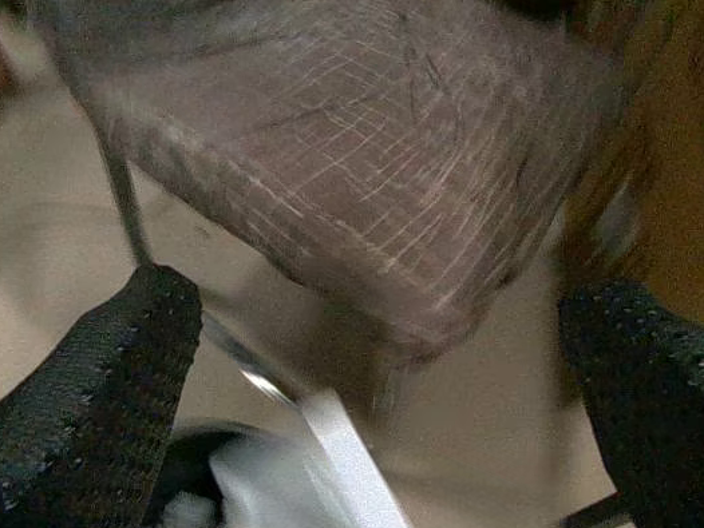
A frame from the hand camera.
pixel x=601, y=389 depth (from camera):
9 centimetres.
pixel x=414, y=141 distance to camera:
48 centimetres.
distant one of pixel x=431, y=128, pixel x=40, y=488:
Pixel x=431, y=128.
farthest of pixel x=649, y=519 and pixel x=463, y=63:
Pixel x=463, y=63.
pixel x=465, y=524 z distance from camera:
69 centimetres.
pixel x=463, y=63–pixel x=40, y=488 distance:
55 centimetres.
